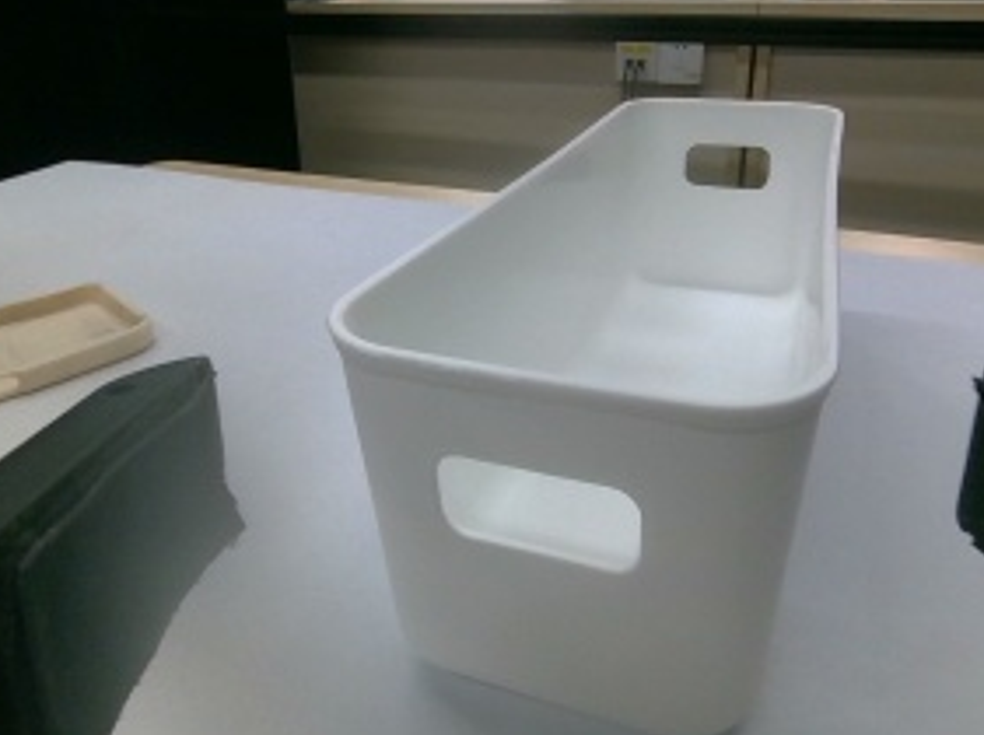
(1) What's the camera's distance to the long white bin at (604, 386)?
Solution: That's 13 cm.
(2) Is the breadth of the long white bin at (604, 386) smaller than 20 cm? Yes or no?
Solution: yes
